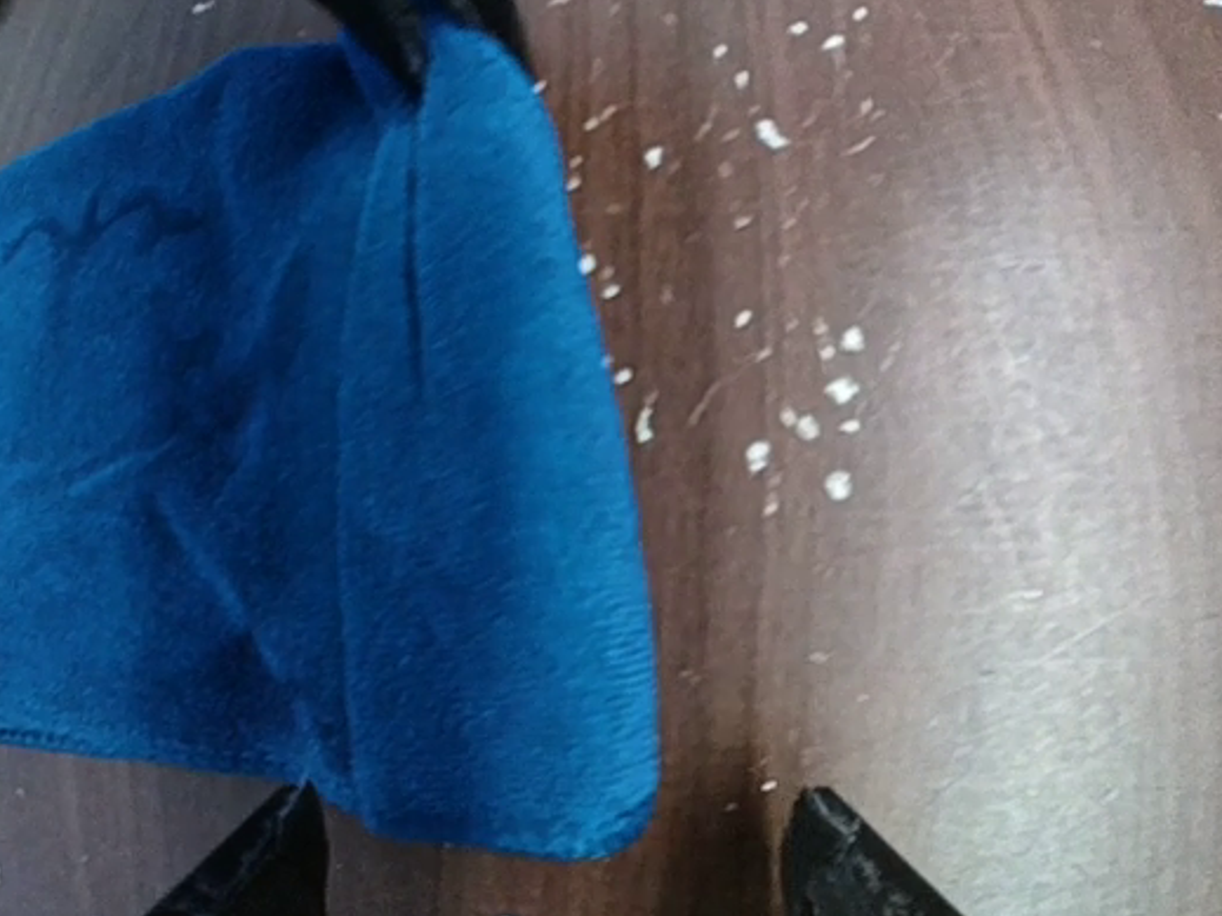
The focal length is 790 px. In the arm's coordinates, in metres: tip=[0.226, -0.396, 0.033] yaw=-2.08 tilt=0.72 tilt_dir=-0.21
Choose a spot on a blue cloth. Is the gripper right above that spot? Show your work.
Blue cloth: at (203, 446)
Spot straight below the gripper: (554, 835)
Offset right in the picture ≈ -0.072 m
Offset up in the picture ≈ 0.059 m
Picture right, in the arm's axes = (cos(yaw), sin(yaw)) = (cos(-2.08), sin(-2.08)) = (-0.487, -0.873)
Picture up, in the arm's axes = (-sin(yaw), cos(yaw)) = (0.873, -0.487)
Move = offset right * picture right + offset up * picture up = -0.072 * (-0.487, -0.873) + 0.059 * (0.873, -0.487) = (0.087, 0.034) m
New position = tip + move = (0.226, -0.396) + (0.087, 0.034) = (0.313, -0.362) m
Length of the move = sqrt(0.087^2 + 0.034^2) = 0.093 m
Lined up (within 0.02 m)? 0.093 >= 0.02, so no
